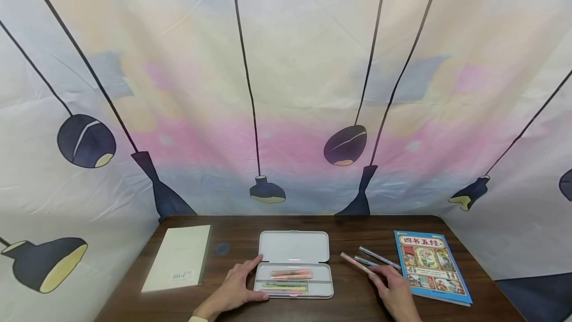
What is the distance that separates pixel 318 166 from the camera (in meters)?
0.543

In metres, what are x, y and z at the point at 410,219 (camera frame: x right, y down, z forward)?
(0.418, 0.231, 0.746)

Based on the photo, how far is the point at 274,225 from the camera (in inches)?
28.54

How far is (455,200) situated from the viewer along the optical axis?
0.649 meters

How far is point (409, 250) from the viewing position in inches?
24.66

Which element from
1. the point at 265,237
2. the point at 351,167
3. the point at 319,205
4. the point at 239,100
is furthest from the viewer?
the point at 319,205

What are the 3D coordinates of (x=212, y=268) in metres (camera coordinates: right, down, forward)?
(-0.223, 0.332, 0.584)

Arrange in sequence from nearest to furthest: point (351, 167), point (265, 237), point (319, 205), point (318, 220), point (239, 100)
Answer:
point (239, 100) → point (351, 167) → point (265, 237) → point (319, 205) → point (318, 220)

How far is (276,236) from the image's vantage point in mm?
611

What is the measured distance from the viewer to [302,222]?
2.421 ft

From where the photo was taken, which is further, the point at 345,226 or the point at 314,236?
the point at 345,226

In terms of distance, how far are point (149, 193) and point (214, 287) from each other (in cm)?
35.3

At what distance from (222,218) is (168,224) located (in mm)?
175

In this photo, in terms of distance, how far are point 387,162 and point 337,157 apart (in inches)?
5.60

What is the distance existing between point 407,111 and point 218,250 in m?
0.657

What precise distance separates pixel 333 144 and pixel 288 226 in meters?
0.382

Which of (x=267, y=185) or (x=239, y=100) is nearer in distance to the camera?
(x=239, y=100)

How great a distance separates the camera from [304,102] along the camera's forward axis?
0.422 meters

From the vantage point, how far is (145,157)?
22.16 inches

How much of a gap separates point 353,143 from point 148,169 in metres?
0.561

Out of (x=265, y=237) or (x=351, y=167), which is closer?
(x=351, y=167)

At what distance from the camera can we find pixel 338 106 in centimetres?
42.4

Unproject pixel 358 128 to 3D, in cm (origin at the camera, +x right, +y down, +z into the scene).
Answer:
(14.9, -7.9, 47.4)
